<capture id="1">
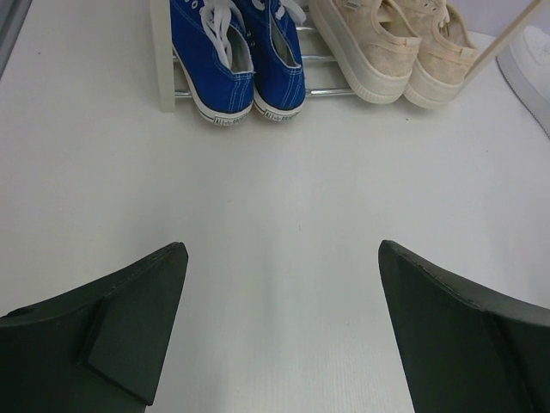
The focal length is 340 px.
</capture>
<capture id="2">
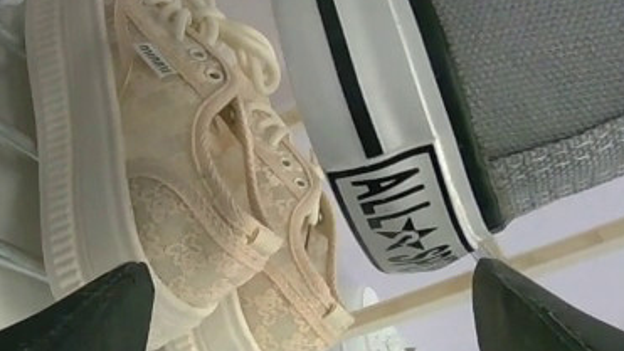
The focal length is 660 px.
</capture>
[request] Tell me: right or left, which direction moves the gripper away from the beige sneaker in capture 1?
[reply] left
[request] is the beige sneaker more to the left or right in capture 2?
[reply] left
